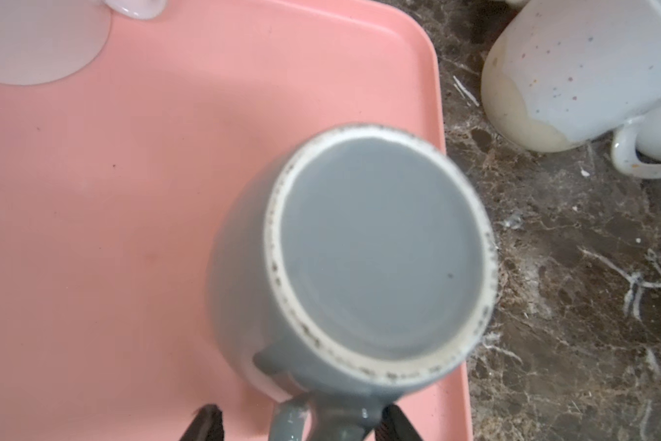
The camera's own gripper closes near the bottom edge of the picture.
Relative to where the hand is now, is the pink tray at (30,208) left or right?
From what I can see, left.
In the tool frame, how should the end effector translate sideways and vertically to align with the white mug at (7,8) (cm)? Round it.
To line the gripper up with the white mug at (7,8) in its own frame, it should move 11 cm to the left and 11 cm up.
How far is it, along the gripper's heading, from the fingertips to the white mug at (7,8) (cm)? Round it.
About 9 cm along the axis.
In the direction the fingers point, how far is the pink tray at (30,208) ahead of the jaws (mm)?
78 mm more.
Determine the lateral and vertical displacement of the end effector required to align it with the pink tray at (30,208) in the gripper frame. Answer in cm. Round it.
The gripper should go 12 cm to the left and 3 cm up.
